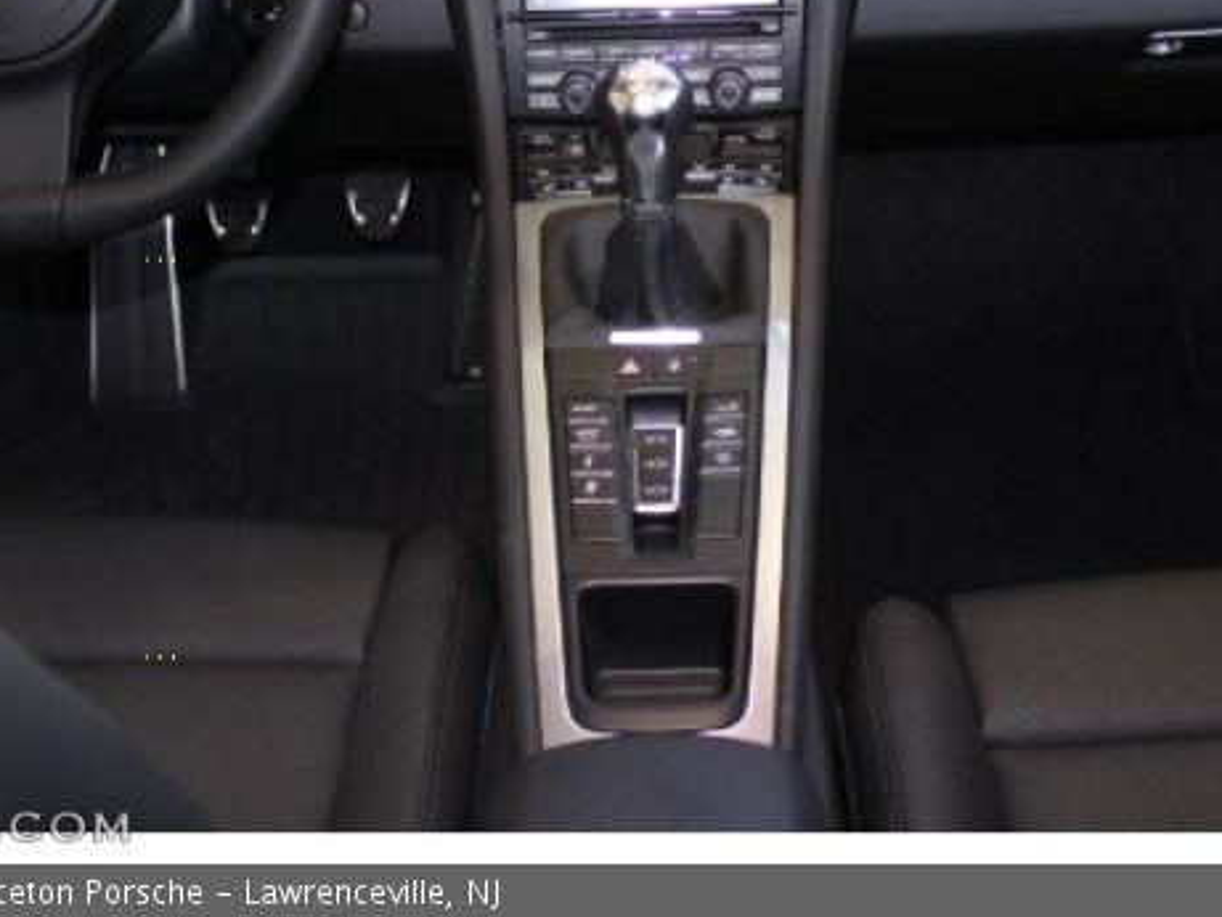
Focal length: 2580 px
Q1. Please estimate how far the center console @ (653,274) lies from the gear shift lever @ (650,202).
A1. 0.04 m

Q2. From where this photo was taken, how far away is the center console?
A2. 1.50 m

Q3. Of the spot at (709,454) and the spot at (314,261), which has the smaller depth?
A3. the spot at (709,454)

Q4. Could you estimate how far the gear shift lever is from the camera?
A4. 1.49 m

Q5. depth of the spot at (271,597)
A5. 1.38 m

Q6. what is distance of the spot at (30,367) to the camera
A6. 2.06 m

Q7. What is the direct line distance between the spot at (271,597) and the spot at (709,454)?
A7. 0.27 m

